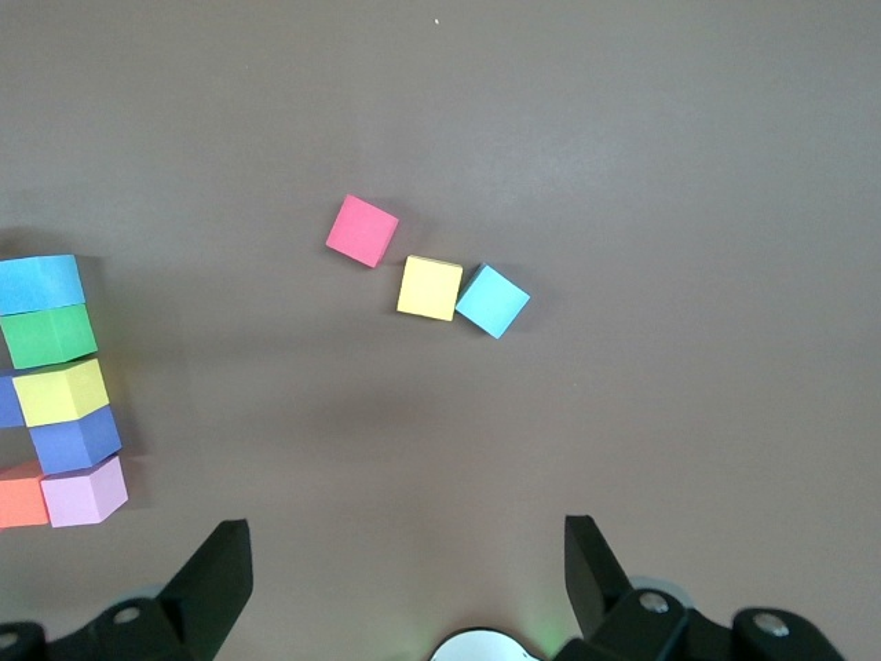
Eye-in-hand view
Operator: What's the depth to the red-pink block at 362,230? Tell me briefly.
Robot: In camera coordinates, the red-pink block at 362,230 has a depth of 22.6 inches.
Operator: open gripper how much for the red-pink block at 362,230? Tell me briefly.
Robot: From the image, the width of the red-pink block at 362,230 is estimated at 2.4 inches.
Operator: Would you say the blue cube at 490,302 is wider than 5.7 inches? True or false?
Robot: false
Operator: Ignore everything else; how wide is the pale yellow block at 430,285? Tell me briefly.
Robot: For the pale yellow block at 430,285, the width is 2.4 inches.
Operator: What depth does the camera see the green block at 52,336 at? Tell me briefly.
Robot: In this image, the depth of the green block at 52,336 is roughly 23.5 inches.
